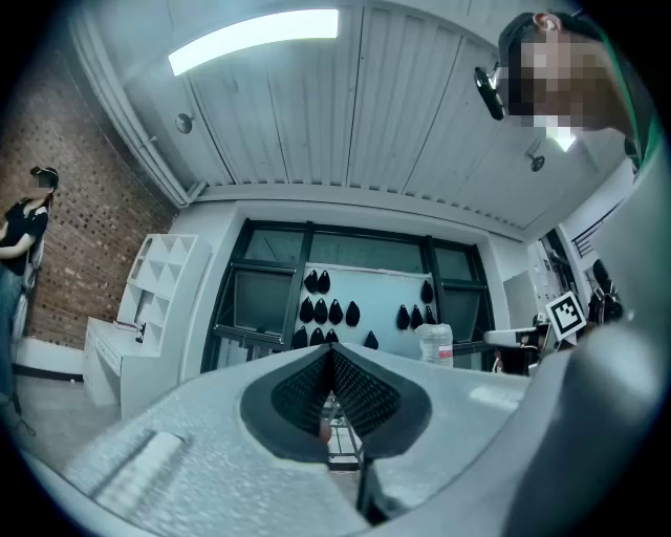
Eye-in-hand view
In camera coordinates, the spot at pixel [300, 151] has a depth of 1.5 meters.
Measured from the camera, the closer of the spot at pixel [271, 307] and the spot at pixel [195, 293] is the spot at pixel [195, 293].
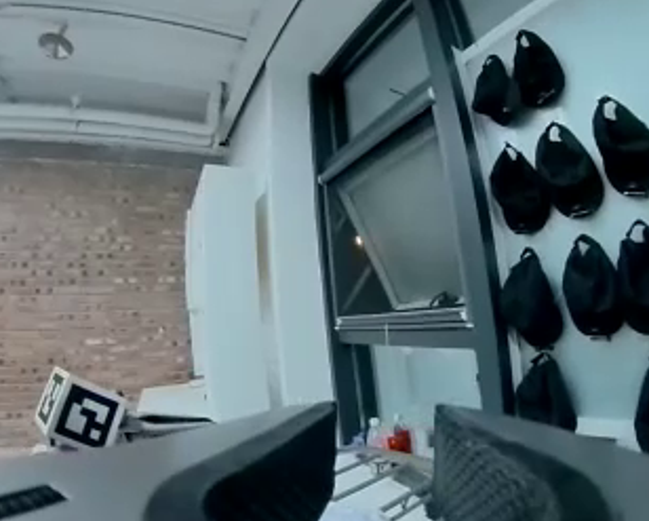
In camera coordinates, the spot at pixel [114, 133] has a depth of 2.1 meters.
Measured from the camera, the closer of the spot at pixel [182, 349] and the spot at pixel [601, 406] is the spot at pixel [601, 406].
